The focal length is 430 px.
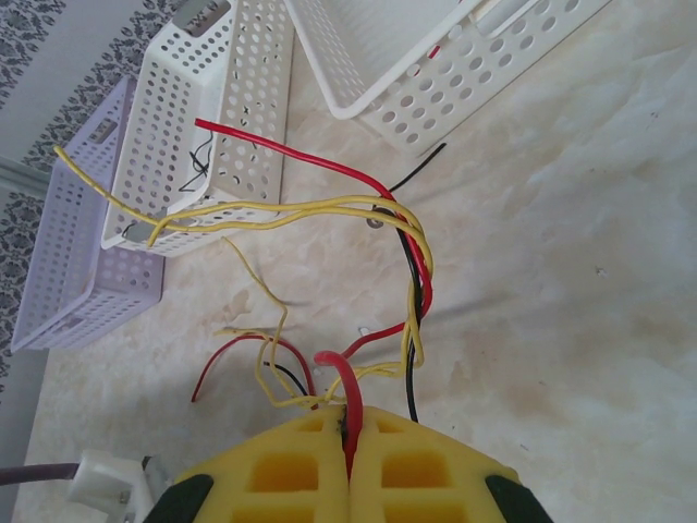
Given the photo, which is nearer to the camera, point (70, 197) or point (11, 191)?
point (70, 197)

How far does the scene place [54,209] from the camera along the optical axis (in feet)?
2.25

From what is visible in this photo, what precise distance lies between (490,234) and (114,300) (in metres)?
0.42

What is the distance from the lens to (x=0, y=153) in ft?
2.57

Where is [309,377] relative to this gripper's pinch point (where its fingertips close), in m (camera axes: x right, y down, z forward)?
(-0.030, 0.050, 0.234)

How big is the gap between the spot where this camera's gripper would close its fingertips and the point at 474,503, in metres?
0.04

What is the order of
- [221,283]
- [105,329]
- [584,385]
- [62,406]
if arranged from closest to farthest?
[584,385]
[221,283]
[105,329]
[62,406]

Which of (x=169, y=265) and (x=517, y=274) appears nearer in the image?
(x=517, y=274)

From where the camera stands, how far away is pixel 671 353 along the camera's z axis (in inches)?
7.55

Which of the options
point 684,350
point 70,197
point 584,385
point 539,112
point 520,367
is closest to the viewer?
point 684,350

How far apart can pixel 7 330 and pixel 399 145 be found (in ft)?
2.61

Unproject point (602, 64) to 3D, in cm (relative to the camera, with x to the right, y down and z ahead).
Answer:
(14.9, -11.8, 24.9)

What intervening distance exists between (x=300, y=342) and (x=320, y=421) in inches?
10.47

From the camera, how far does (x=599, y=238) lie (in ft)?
0.74

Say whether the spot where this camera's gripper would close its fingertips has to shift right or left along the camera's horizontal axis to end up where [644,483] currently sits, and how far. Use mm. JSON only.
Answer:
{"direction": "right", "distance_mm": 128}

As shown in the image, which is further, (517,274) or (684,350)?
(517,274)

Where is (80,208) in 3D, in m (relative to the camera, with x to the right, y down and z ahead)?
(-0.455, -0.097, 0.719)

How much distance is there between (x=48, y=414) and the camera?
0.64 metres

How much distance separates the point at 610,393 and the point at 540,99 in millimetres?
179

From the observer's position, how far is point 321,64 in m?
0.29

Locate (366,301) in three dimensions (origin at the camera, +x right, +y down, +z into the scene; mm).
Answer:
(13, 26, 312)

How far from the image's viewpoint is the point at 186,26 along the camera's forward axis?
20.70 inches

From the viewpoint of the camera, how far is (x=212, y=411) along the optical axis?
0.39m

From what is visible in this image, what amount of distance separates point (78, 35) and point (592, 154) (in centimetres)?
68.0

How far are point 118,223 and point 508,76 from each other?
0.42m

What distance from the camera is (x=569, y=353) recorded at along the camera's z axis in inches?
8.60

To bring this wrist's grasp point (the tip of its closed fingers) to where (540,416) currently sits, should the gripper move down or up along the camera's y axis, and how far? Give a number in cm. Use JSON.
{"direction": "down", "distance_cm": 4.2}
